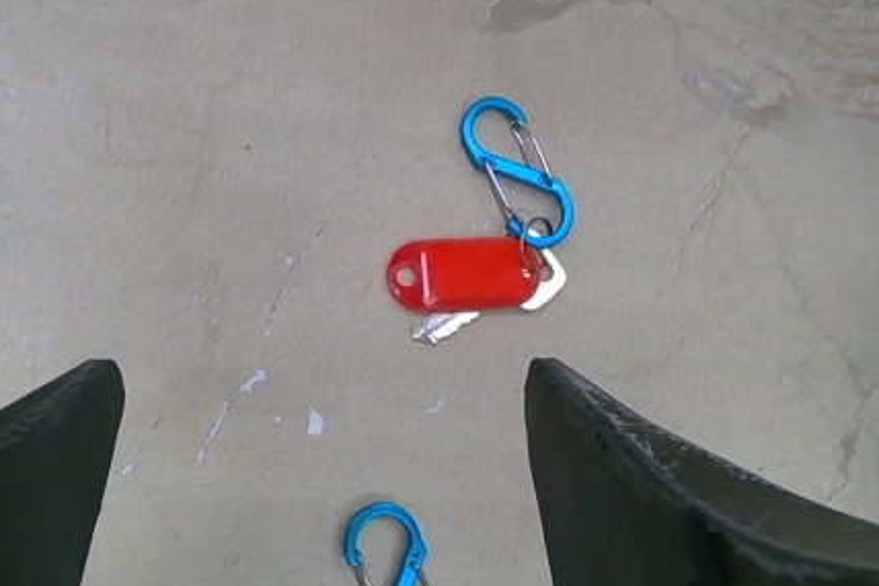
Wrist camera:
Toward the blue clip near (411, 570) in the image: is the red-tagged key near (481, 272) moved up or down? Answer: Down.
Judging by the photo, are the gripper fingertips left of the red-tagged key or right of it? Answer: Left.
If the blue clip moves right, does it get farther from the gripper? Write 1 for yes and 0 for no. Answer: 1
